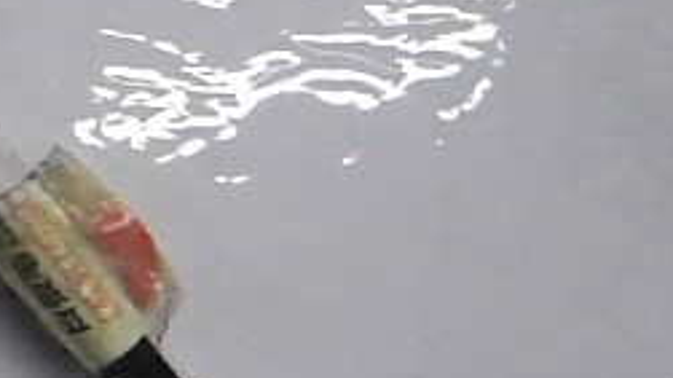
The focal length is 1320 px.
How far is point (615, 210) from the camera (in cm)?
30.8
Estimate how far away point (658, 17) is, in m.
0.305
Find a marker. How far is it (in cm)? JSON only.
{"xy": [33, 245], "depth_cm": 25.5}
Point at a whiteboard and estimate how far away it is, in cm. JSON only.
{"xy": [569, 22], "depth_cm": 30.1}
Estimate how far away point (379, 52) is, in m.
0.292
